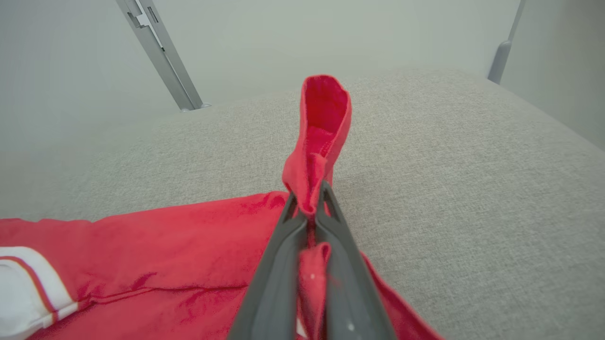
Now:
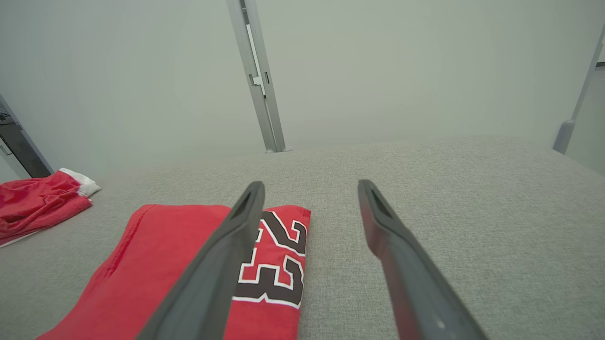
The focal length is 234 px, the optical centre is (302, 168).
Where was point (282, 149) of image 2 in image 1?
[200, 105]
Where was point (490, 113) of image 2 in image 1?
[426, 39]
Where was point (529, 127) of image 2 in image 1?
[465, 52]
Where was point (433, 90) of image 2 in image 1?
[362, 15]
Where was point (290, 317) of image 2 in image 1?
out of view
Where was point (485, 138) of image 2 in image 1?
[409, 70]
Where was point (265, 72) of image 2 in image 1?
[149, 6]
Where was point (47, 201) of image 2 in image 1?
out of view
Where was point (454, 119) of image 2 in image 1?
[388, 50]
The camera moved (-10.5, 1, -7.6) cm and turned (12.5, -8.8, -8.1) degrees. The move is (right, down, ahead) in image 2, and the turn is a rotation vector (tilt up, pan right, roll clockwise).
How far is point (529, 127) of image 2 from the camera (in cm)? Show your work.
In image 1: (465, 52)
Lens distortion: too large to triangulate
Depth ≈ 73.1 cm
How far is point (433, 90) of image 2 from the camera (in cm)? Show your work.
In image 1: (362, 15)
Lens distortion: small
Corrected for the turn = (362, 15) rotated by (-12.5, 8.8, 8.1) degrees = (410, 85)
Shift in x = 410 - 433 = -23 px
Pixels from centre = 410 - 302 = 108 px
Depth = (focal length * move right - pixels from centre * move ahead) / shift = (234 * (-10.5) - 108 * (-7.6)) / (-23) = (-2457 - (-820.8)) / (-23) = -1636.2 / (-23) = 71.1 cm
